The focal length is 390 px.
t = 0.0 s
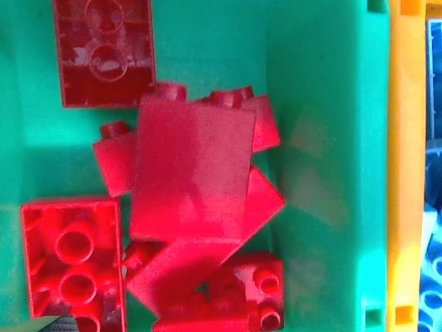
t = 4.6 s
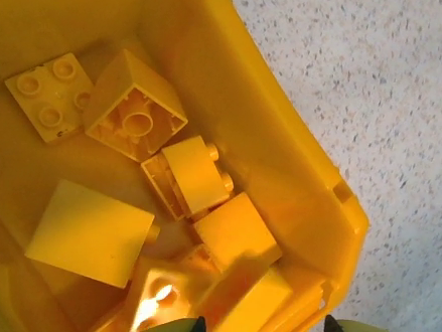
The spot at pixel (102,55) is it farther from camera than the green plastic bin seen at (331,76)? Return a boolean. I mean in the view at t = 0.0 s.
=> True
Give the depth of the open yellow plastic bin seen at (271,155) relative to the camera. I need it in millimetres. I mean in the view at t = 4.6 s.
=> 157
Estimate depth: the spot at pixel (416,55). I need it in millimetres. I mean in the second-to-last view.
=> 105
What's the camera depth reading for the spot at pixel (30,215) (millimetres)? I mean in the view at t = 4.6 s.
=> 179
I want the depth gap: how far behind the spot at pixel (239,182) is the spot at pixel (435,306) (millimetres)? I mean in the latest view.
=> 42
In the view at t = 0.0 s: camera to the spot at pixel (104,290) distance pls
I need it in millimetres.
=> 148
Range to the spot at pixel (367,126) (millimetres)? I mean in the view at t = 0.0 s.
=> 105
